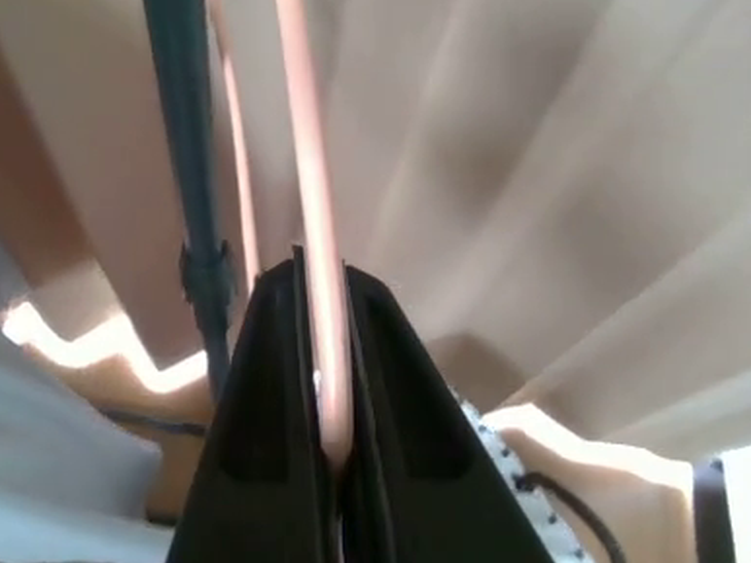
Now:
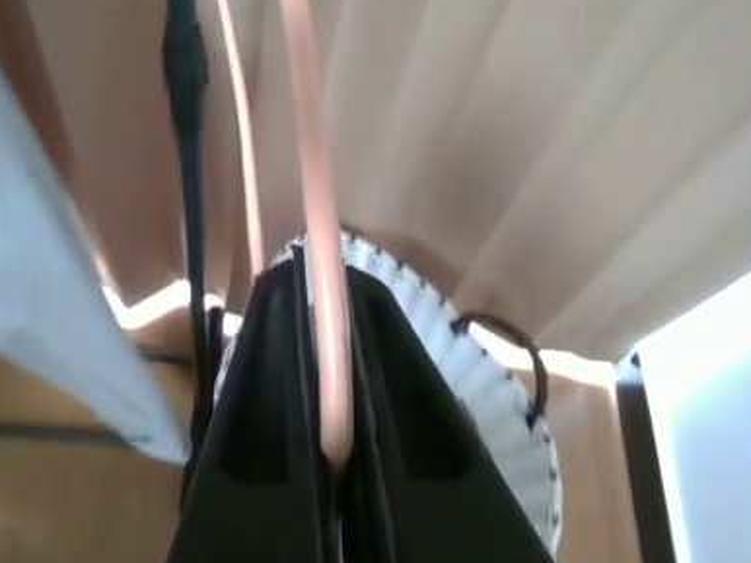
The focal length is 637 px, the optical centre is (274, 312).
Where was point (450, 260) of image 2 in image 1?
[519, 360]
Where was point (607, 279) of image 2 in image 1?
[698, 398]
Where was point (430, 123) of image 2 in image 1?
[510, 251]
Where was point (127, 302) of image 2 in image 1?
[159, 365]
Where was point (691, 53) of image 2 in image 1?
out of view
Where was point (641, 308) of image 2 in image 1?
[732, 423]
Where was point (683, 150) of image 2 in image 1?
out of view
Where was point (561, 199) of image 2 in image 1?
[655, 328]
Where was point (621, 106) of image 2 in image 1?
[747, 256]
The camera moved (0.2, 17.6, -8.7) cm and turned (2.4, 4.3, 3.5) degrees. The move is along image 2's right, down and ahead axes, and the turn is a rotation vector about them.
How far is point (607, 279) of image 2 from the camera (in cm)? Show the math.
In image 1: (698, 398)
Lens distortion: small
Without the rotation = (698, 398) rotated by (-2.4, -4.3, -3.5) degrees = (639, 397)
Shift in y = 397 − 279 = 118 px
Pixels from centre = 397 − 312 = 85 px
Depth = (focal length × move down − pixels from centre × move ahead) ÷ shift = (637 × 17.6 − 85 × (-8.7)) ÷ 118 = (11211.2 − (-739.5)) ÷ 118 = 11950.7 ÷ 118 = 101.3 cm
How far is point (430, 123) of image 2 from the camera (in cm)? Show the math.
In image 1: (510, 251)
Lens distortion: small
Without the rotation = (510, 251) rotated by (-2.4, -4.3, -3.5) degrees = (453, 267)
Shift in y = 267 − 123 = 144 px
Pixels from centre = 267 − 312 = -45 px
Depth = (focal length × move down − pixels from centre × move ahead) ÷ shift = (637 × 17.6 − (-45) × (-8.7)) ÷ 144 = (11211.2 − 391.5) ÷ 144 = 10819.7 ÷ 144 = 75.1 cm
